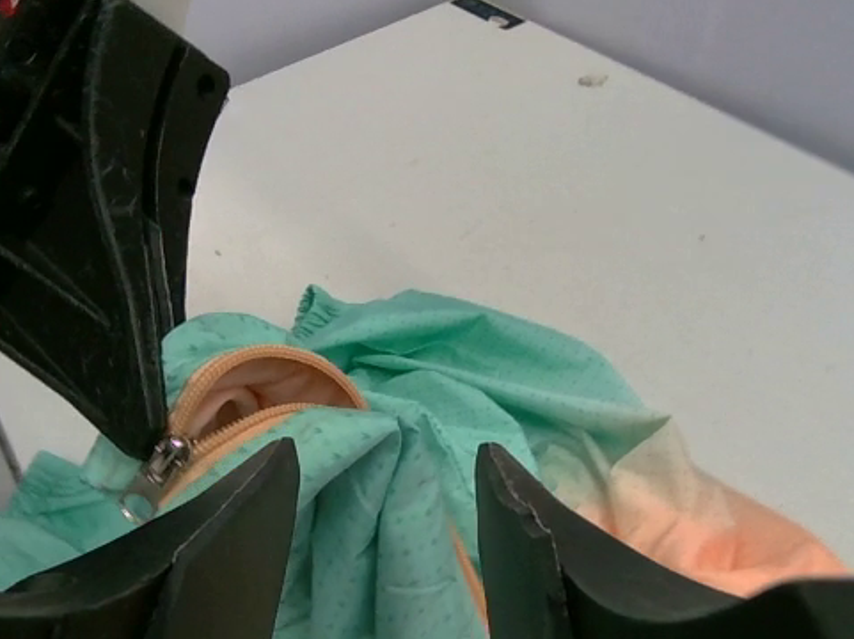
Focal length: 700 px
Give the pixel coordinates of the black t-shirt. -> This photo doesn't show any black t-shirt.
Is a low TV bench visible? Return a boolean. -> false
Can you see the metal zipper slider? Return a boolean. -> true
